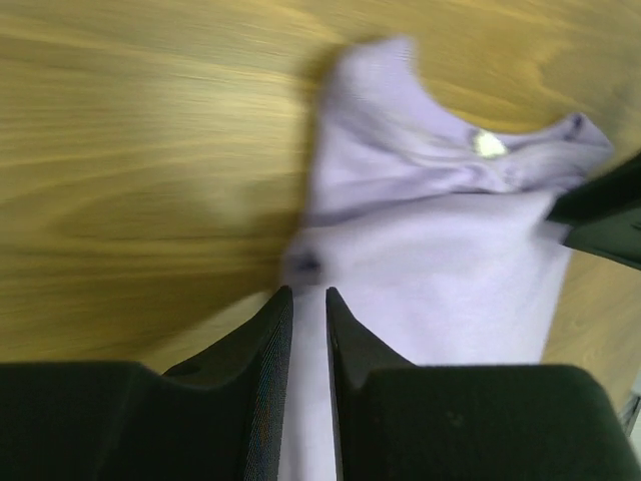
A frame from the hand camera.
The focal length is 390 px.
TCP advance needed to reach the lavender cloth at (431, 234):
43mm.
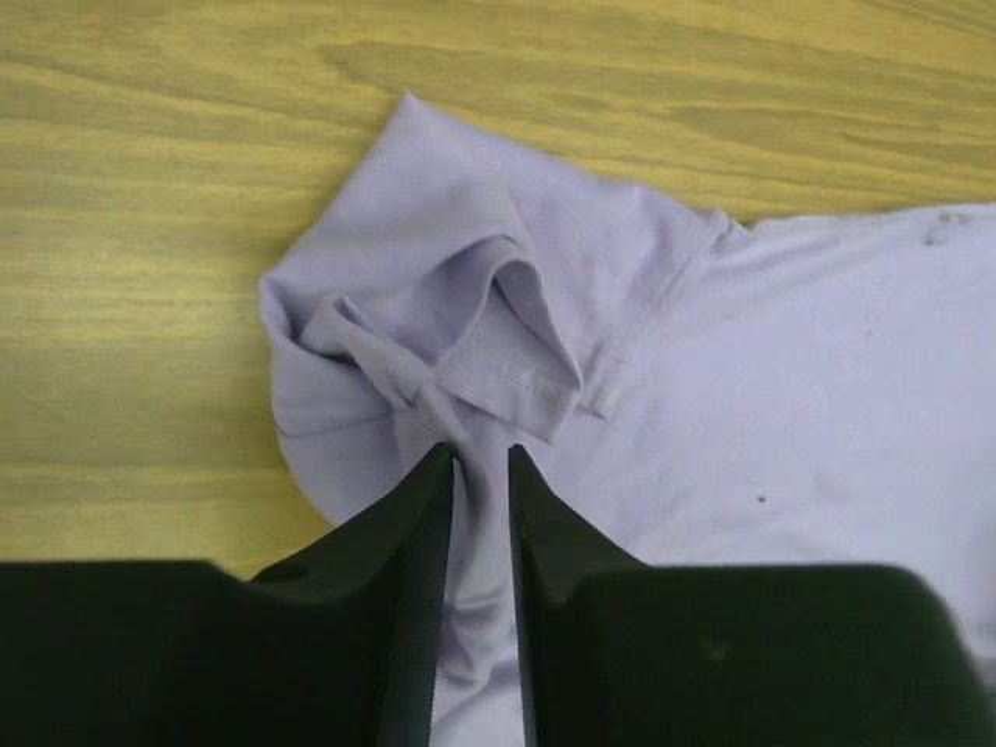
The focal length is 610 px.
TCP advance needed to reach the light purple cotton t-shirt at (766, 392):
64mm.
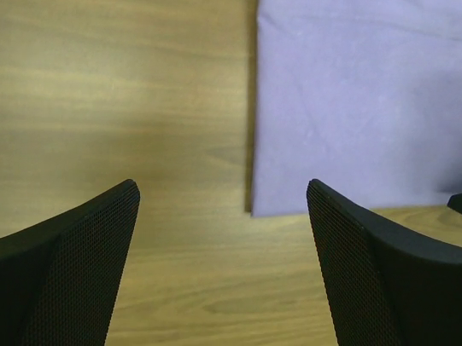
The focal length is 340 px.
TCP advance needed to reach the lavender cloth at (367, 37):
189mm.
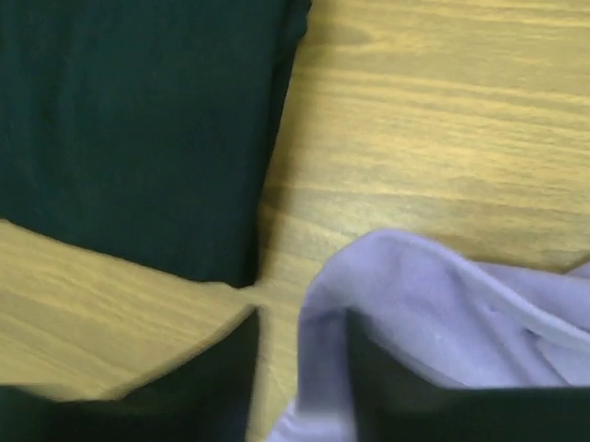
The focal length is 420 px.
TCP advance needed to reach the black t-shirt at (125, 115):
86mm.
